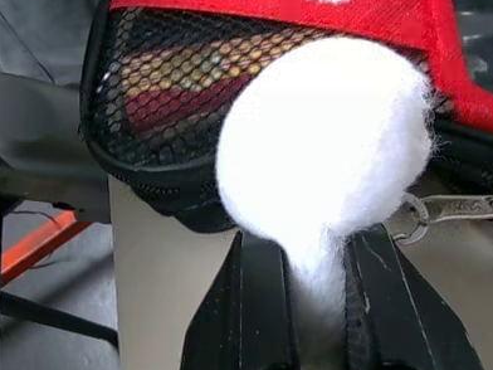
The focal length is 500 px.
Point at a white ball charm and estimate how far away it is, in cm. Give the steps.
Position in the image: (325, 150)
Opposite edges: (216, 162), (374, 224)
Apparent size = √((374 - 216)² + (224 - 162)²) = 170 px
True size ≈ 2.8 cm
Depth = focal length · true size / apparent size = 500 · 2.8 / 170 = 8.2 cm
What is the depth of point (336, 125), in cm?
8.0
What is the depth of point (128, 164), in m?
0.160
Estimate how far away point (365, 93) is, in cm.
8.1
